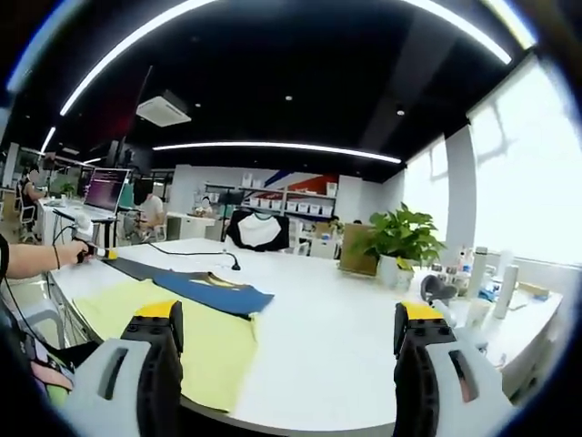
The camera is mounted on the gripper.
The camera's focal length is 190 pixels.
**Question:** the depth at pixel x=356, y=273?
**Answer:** 90 centimeters

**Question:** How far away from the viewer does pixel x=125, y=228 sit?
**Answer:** 175 centimeters

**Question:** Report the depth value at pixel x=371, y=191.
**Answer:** 525 centimeters

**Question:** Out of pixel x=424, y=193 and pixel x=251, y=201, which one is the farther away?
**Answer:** pixel x=251, y=201

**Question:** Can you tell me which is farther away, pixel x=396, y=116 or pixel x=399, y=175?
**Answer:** pixel x=399, y=175

